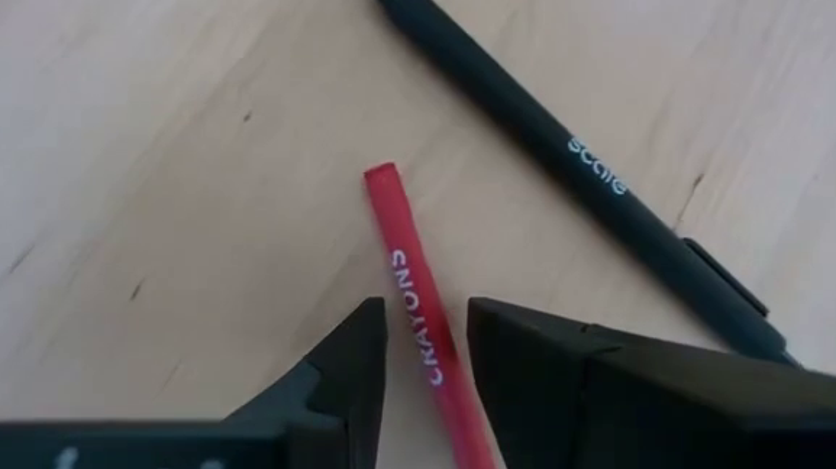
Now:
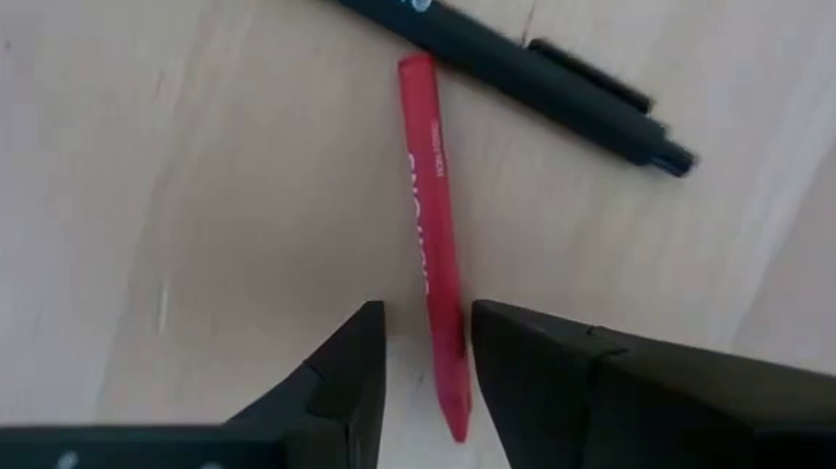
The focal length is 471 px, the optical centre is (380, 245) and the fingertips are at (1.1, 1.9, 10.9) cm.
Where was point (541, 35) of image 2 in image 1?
[691, 234]
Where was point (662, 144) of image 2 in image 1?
[779, 351]
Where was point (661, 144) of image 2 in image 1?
[778, 350]
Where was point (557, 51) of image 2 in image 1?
[705, 252]
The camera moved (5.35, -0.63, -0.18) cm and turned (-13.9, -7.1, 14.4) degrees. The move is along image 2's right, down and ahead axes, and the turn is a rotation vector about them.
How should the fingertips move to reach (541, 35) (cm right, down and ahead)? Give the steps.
Same point in image 1: (691, 234)
Lens distortion: small
With the camera's turn undone = (691, 234) rotated by (13.9, 7.1, -14.4) degrees = (775, 11)
Disparity in x = 775 − 541 = 234 px
Pixels from centre = 775 − 380 = 395 px
Depth = (focal length × move right − pixels from centre × move ahead) / disparity = (471 × 5.35 − 395 × (-0.18)) / 234 = (2519.85 − (-71.1)) / 234 = 2590.95 / 234 = 11.1 cm
Right of the camera = (x − centre x) × depth / focal length = (541 − 380) × 11.1 / 471 = 3.8 cm
Down from the camera = (y − centre y) × depth / focal length = (35 − 245) × 11.1 / 471 = -4.9 cm
Offset = (right, down, depth) − fingertips = (3.8, -4.9, 11.1) − (1.1, 1.9, 10.9) = (2.7, -6.8, 0.2) cm
Between the fingers? no
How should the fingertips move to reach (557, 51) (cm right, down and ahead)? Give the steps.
Same point in image 1: (705, 252)
Lens distortion: small
With the camera's turn undone = (705, 252) rotated by (13.9, 7.1, -14.4) degrees = (794, 28)
Disparity in x = 794 − 557 = 237 px
Pixels from centre = 794 − 380 = 414 px
Depth = (focal length × move right − pixels from centre × move ahead) / disparity = (471 × 5.35 − 414 × (-0.18)) / 237 = (2519.85 − (-74.52)) / 237 = 2594.37 / 237 = 10.9 cm
Right of the camera = (x − centre x) × depth / focal length = (557 − 380) × 10.9 / 471 = 4.1 cm
Down from the camera = (y − centre y) × depth / focal length = (51 − 245) × 10.9 / 471 = -4.5 cm
Offset = (right, down, depth) − fingertips = (4.1, -4.5, 10.9) − (1.1, 1.9, 10.9) = (3.0, -6.4, 0.0) cm
Between the fingers? no
